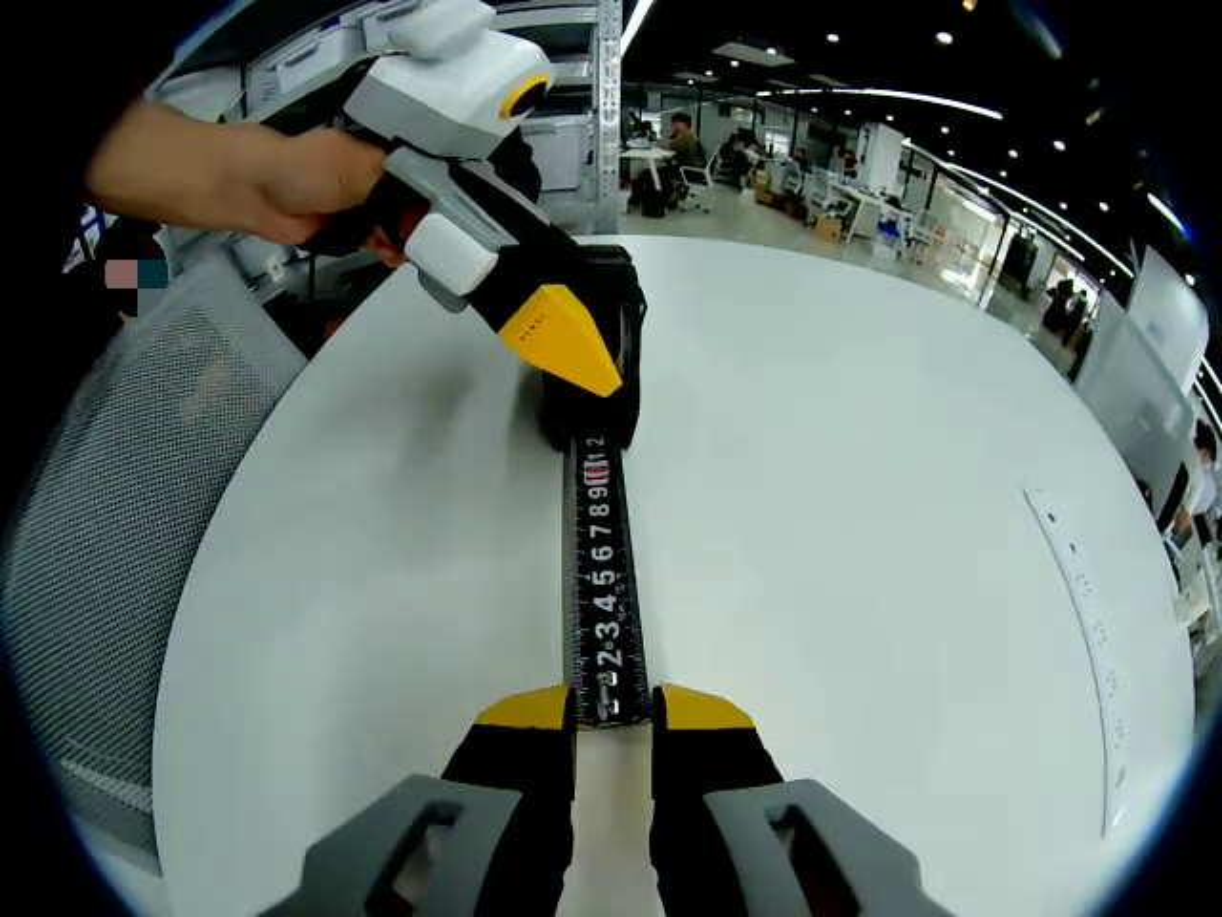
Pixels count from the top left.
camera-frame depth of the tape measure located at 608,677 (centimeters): 11.3
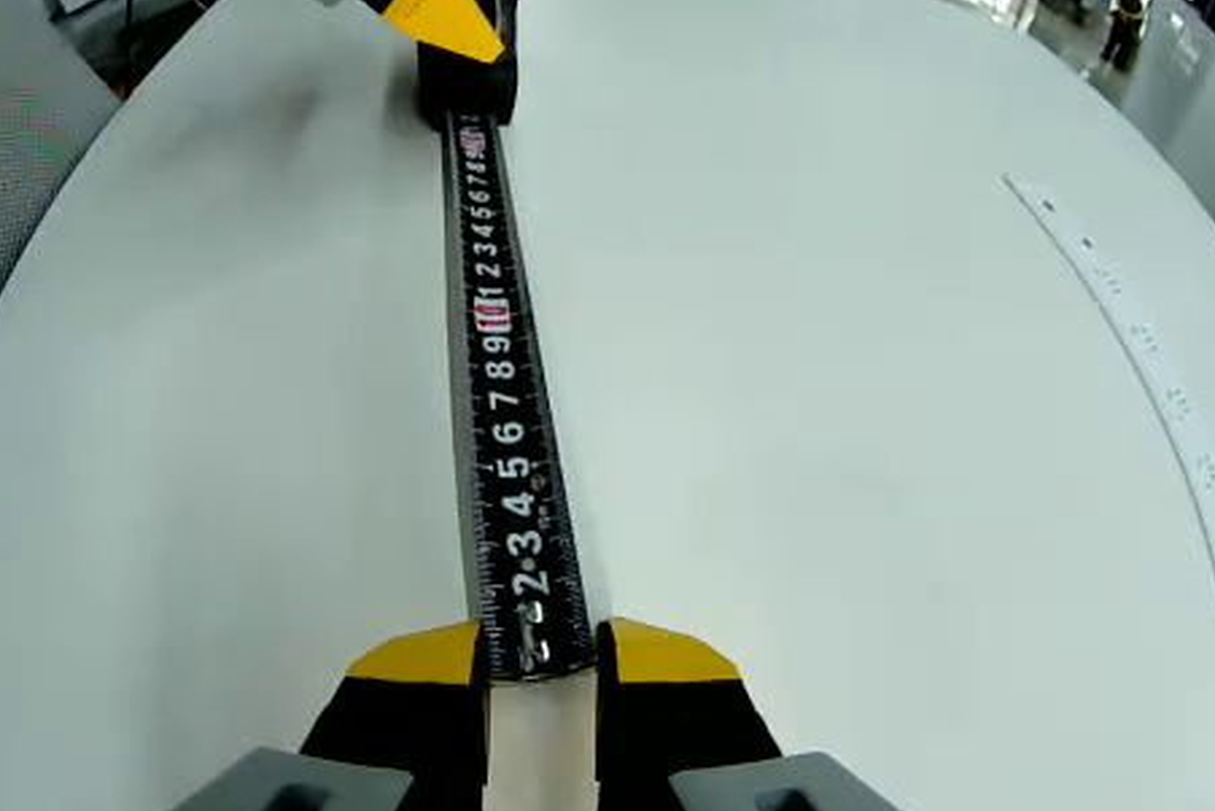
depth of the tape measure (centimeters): 11.1
